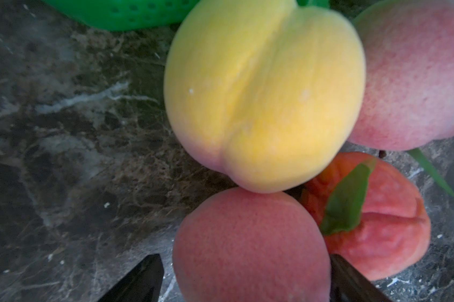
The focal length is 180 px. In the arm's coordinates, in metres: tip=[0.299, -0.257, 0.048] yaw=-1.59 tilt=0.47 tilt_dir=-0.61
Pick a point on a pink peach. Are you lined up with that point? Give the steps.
Pink peach: pixel (251, 251)
Where the gripper would land: (243, 262)
Offset right in the picture ≈ -0.003 m
Offset up in the picture ≈ 0.020 m
Picture right, in the arm's axes = (cos(yaw), sin(yaw)) = (cos(-1.59), sin(-1.59)) = (-0.019, -1.000)
Picture up, in the arm's axes = (-sin(yaw), cos(yaw)) = (1.000, -0.019)
Move = offset right · picture right + offset up · picture up = -0.003 · (-0.019, -1.000) + 0.020 · (1.000, -0.019) = (0.020, 0.003) m
Goal = tip + move = (0.299, -0.257) + (0.020, 0.003) = (0.319, -0.254) m
Distance to move = √(0.020² + 0.003²) = 0.02022 m
Lined up (within 0.02 m)? 0.02022 ≥ 0.02, so no
